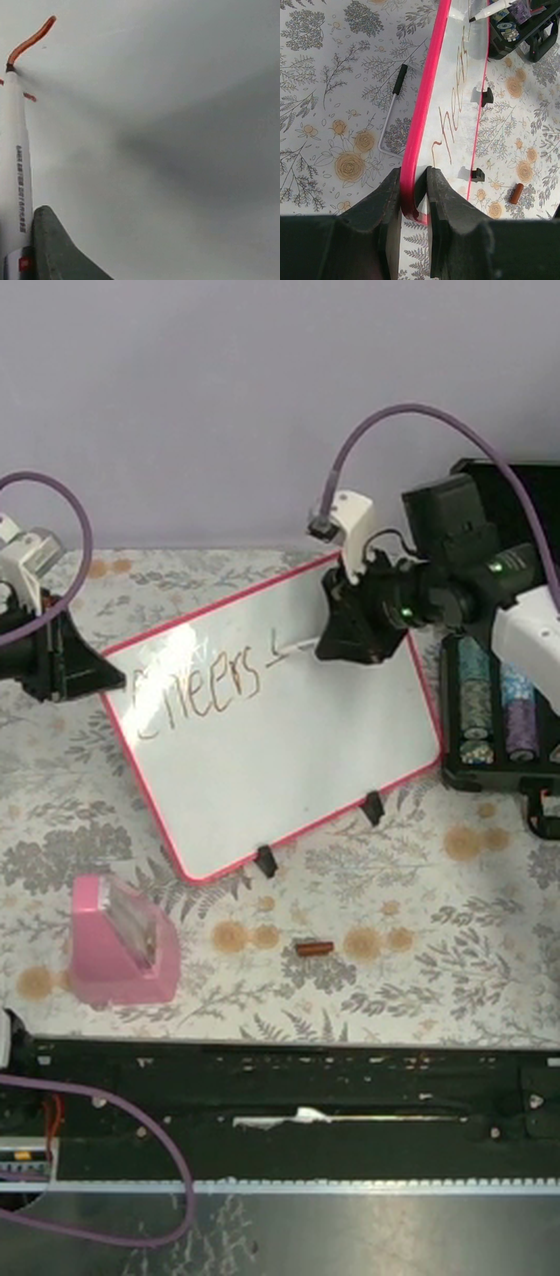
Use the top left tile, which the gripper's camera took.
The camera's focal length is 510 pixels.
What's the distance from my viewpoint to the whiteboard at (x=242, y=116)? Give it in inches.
6.3
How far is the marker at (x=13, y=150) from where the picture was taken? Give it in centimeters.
14.1
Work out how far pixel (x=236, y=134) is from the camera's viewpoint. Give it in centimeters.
16.5
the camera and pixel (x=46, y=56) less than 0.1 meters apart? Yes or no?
No
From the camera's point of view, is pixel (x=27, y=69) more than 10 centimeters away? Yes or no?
Yes
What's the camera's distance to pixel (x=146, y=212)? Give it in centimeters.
19.7
